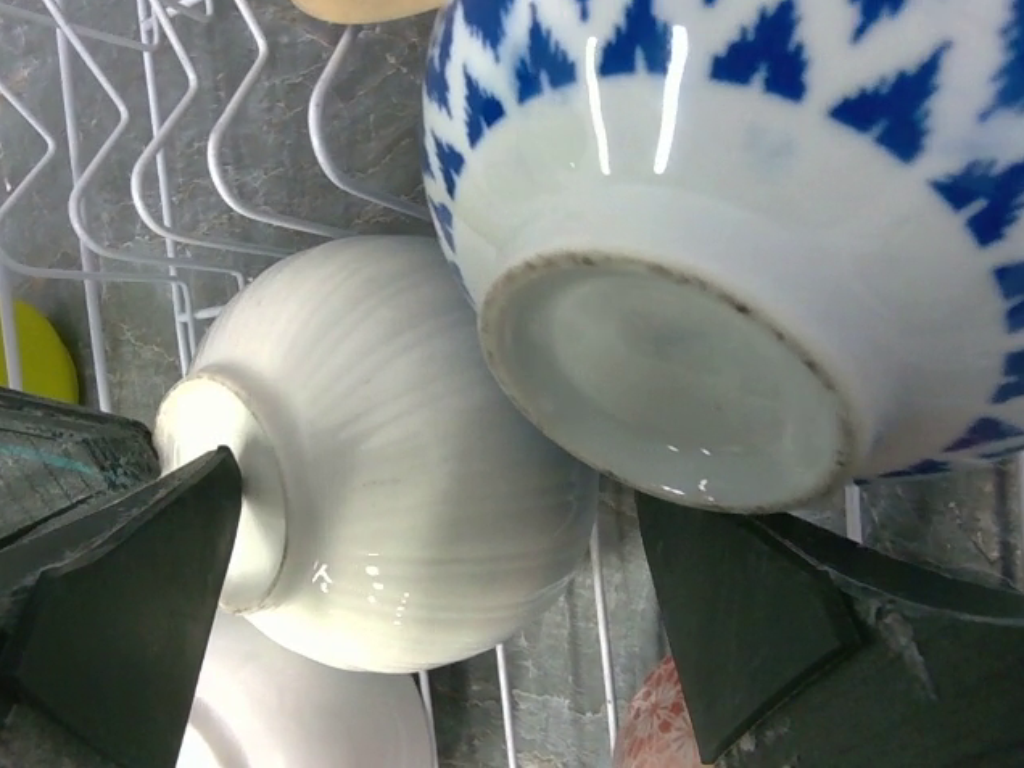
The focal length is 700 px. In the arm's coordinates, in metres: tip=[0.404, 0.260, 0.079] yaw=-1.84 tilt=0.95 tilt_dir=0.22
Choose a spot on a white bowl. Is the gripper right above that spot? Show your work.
White bowl: at (416, 519)
Where the gripper would land: (436, 462)
Gap right in the image ≈ 0.003 m
Gap up in the image ≈ -0.008 m
Image right, in the arm's axes = (cos(yaw), sin(yaw)) = (cos(-1.84), sin(-1.84)) = (-0.266, -0.964)
Image up, in the arm's axes = (-sin(yaw), cos(yaw)) = (0.964, -0.266)
Move = gap right * image right + gap up * image up = 0.003 * (-0.266, -0.964) + (-0.008) * (0.964, -0.266) = (-0.009, -0.001) m
New position = tip + move = (0.404, 0.260) + (-0.009, -0.001) = (0.395, 0.259) m
Distance to move = sqrt((-0.009)^2 + (-0.001)^2) = 0.009 m
Lined up (within 0.02 m)? 0.009 < 0.02, so yes
